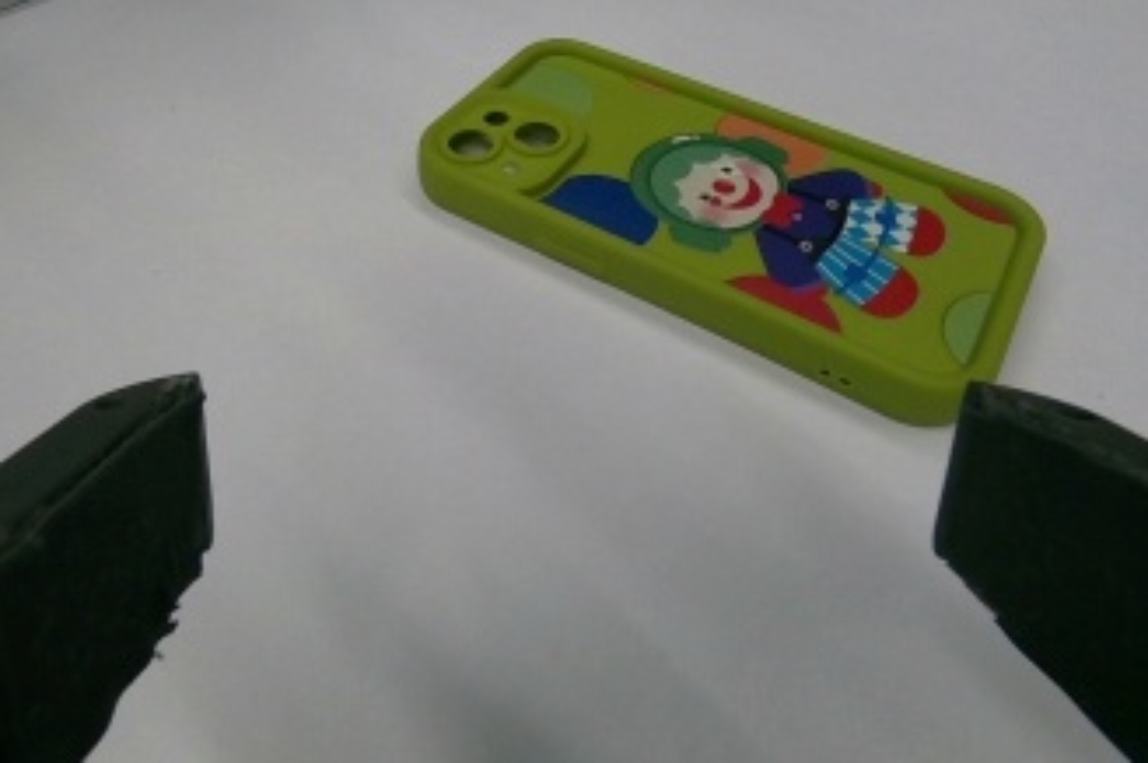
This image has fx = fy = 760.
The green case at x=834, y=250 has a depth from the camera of 7.2in.
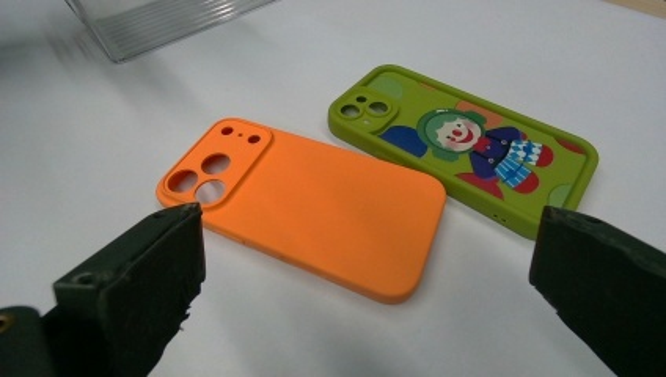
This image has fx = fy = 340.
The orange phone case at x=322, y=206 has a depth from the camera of 7.1in.
